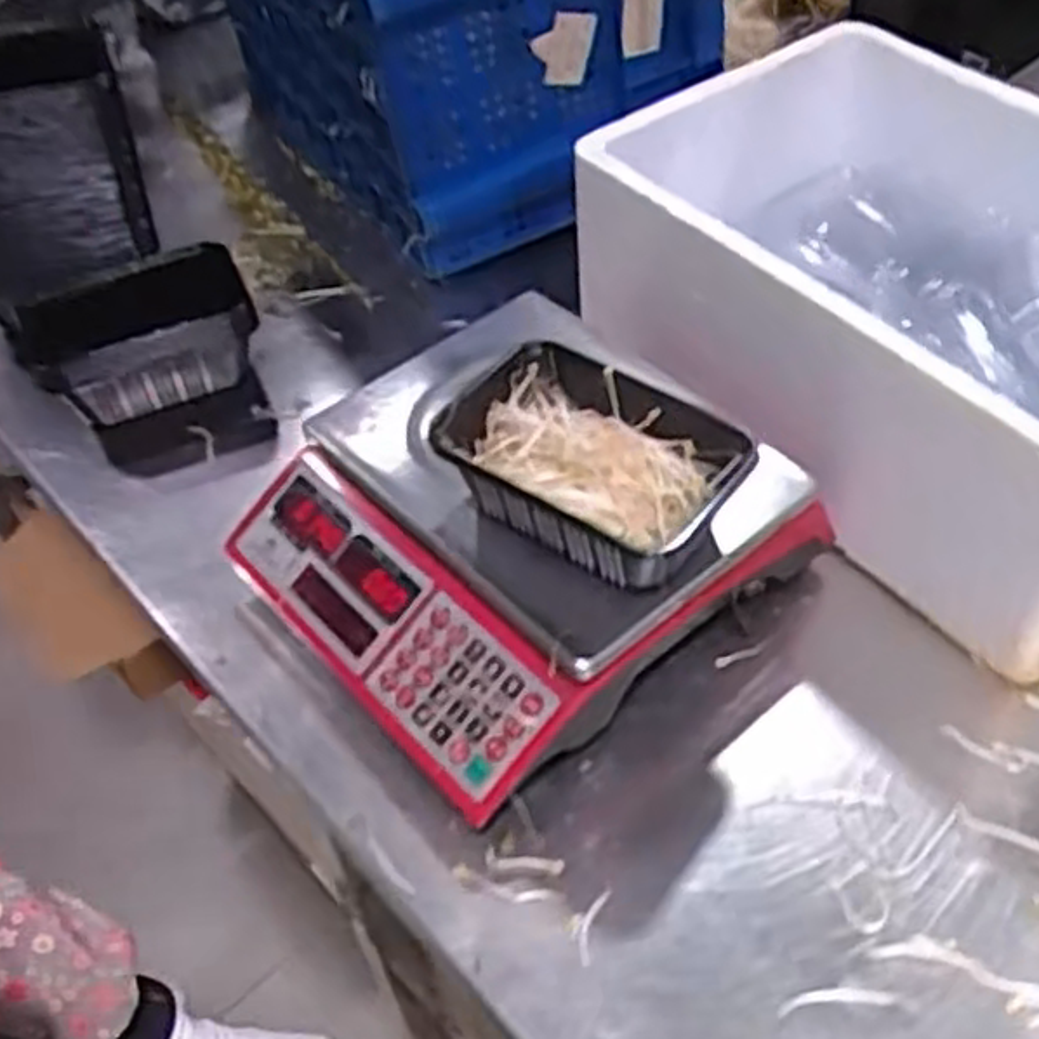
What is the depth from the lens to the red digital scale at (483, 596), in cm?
78.6
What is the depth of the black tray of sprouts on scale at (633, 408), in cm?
70.8
